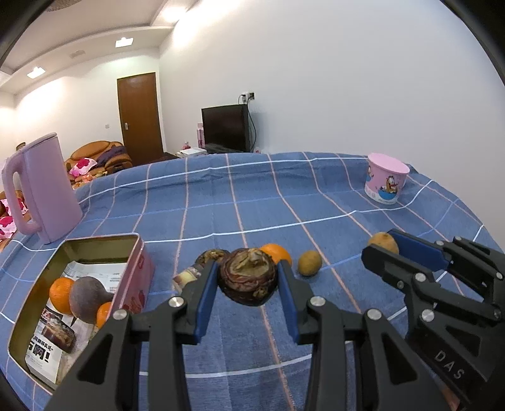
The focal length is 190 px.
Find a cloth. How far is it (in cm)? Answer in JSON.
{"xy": [297, 201], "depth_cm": 34.1}
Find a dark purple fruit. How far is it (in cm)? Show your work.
Position in the image: (248, 273)
Edge pixels: (247, 248), (247, 305)
Apparent span = 305 − 248 = 57 px
Actual span ≈ 3.4 cm
Distance from the camera = focal length × actual span / apparent span = 190 × 3.4 / 57 = 11.3 cm
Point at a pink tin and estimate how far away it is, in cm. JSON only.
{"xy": [386, 174], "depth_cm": 29.9}
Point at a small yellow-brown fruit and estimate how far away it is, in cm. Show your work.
Position in the image: (309, 261)
Edge pixels: (309, 250), (309, 276)
Apparent span = 276 − 250 = 26 px
Actual span ≈ 2.8 cm
Distance from the camera = focal length × actual span / apparent span = 190 × 2.8 / 26 = 20.5 cm
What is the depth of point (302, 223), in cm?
28.2
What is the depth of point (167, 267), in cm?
21.3
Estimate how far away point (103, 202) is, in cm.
35.3
